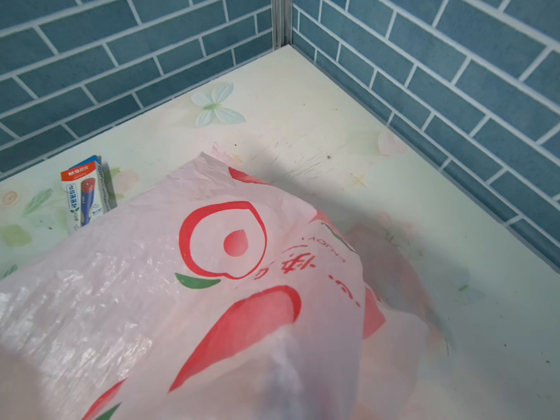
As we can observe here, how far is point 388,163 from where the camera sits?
1.333 feet

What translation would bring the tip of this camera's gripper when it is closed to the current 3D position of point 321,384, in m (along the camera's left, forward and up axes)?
(-0.011, -0.019, 0.000)

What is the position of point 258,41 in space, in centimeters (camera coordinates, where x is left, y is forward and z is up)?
(4.6, 53.6, 34.9)

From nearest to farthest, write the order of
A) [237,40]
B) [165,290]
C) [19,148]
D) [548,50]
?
[165,290] → [548,50] → [19,148] → [237,40]

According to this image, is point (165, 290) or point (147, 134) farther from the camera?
point (147, 134)

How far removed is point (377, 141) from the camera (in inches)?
16.85

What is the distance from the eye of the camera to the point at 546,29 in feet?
0.82

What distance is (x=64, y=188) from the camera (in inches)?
13.95

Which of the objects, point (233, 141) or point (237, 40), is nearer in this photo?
point (233, 141)

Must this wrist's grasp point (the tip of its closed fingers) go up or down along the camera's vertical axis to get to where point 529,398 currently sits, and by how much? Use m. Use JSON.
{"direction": "down", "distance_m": 0.146}

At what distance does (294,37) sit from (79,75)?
44.0cm

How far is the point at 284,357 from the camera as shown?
2.97 inches

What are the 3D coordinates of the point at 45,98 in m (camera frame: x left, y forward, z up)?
(0.372, 0.387, 0.164)

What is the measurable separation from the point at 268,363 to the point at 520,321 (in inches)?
15.38

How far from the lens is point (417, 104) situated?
414mm

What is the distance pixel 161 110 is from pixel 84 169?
160 millimetres

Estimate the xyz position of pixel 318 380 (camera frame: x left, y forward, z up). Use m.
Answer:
(-0.013, 0.075, -0.052)

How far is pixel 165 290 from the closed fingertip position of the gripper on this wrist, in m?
0.11

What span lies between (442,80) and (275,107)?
27.6 cm

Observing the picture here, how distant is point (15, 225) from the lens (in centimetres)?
34.2

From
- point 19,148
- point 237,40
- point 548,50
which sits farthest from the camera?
point 237,40

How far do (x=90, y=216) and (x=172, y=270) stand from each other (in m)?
0.25

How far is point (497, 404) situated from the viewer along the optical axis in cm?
25.2

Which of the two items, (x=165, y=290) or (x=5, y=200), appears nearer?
(x=165, y=290)

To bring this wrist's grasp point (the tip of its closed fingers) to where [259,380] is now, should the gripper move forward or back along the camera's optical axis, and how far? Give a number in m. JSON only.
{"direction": "back", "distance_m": 0.022}

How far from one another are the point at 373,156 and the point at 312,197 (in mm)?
139

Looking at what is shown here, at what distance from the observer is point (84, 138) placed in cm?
45.9
